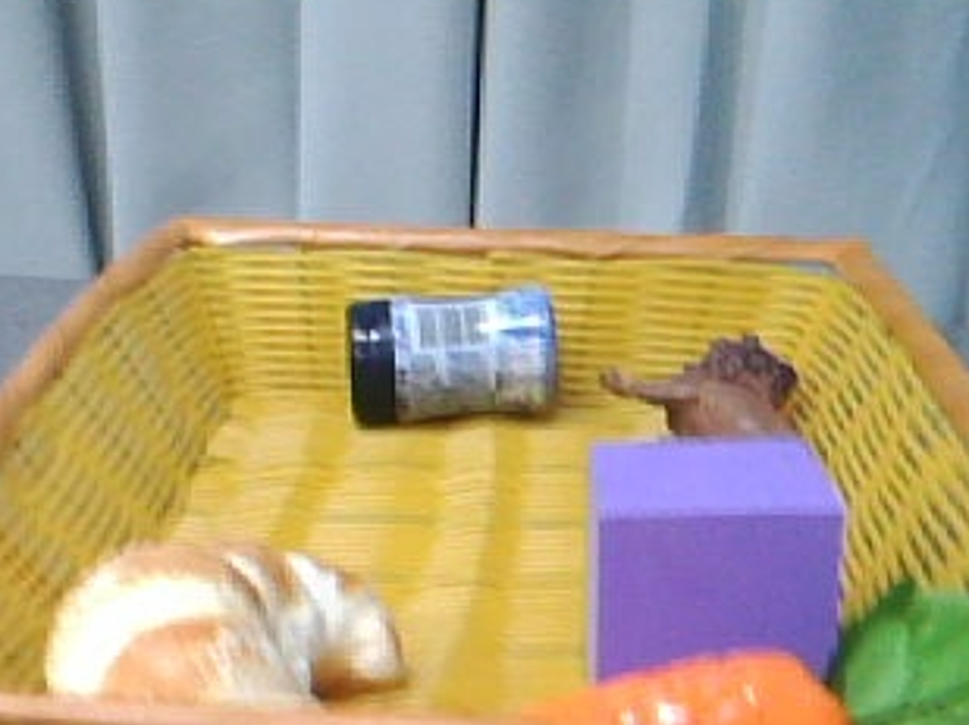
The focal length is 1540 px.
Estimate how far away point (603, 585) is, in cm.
38.5
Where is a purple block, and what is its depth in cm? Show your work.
Pixel: (716, 528)
Edges: (594, 557), (841, 557)
Apparent span = 841 - 594 = 247 px
True span ≈ 5.9 cm
Depth = focal length · true span / apparent span = 1540 · 5.9 / 247 = 36.8 cm
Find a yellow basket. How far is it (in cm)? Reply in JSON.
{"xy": [177, 409], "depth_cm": 57.0}
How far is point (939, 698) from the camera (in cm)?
34.3
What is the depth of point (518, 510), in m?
0.533
